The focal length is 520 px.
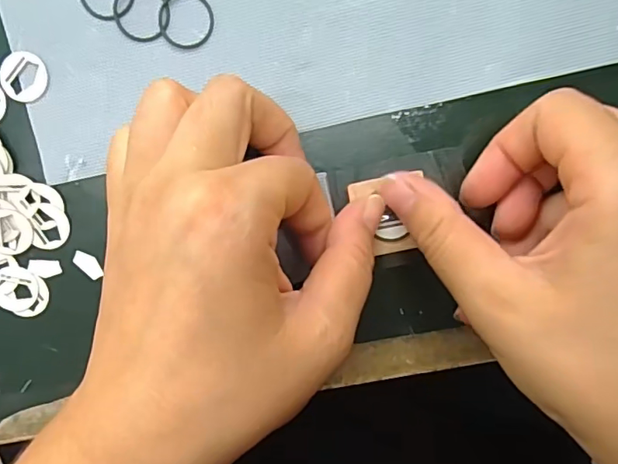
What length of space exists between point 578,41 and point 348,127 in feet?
0.292

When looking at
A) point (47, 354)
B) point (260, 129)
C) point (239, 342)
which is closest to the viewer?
point (239, 342)

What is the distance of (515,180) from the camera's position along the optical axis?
7.66 inches

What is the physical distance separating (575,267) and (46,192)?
7.30 inches

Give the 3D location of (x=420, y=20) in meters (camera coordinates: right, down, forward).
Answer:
(0.041, -0.079, 0.204)

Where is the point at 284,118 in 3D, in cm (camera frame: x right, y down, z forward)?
(-0.9, -4.0, 18.8)

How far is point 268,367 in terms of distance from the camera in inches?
5.71

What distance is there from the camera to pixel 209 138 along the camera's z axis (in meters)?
0.161

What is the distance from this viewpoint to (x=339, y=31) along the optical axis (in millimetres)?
205

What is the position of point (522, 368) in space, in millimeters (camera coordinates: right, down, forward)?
(66, 43, 165)

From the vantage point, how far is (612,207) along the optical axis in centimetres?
14.7

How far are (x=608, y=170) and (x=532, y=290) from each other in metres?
0.039

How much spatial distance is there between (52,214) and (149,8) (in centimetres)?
8.7

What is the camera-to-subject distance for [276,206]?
0.152 m

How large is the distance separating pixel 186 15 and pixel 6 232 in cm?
10.9

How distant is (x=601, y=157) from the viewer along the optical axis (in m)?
0.153

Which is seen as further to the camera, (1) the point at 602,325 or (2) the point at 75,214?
(2) the point at 75,214

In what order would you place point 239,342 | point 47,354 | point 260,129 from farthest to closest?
point 47,354
point 260,129
point 239,342

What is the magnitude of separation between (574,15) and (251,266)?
0.157 meters

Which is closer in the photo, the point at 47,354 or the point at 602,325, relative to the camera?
the point at 602,325

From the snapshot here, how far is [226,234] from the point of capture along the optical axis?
0.457ft

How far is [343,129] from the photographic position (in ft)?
0.676

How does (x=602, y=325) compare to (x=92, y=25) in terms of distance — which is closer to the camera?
(x=602, y=325)
